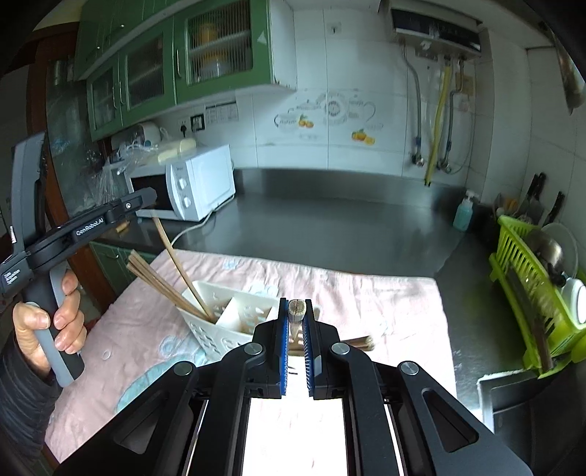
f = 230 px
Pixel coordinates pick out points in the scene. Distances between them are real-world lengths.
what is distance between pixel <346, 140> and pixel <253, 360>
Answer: 95.5cm
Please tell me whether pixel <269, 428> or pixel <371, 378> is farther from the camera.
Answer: pixel <269, 428>
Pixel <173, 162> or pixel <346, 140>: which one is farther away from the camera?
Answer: pixel <346, 140>
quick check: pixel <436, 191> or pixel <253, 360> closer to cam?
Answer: pixel <253, 360>
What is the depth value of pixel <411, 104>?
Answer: 67.6cm
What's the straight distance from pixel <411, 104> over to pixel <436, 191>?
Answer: 39.5cm
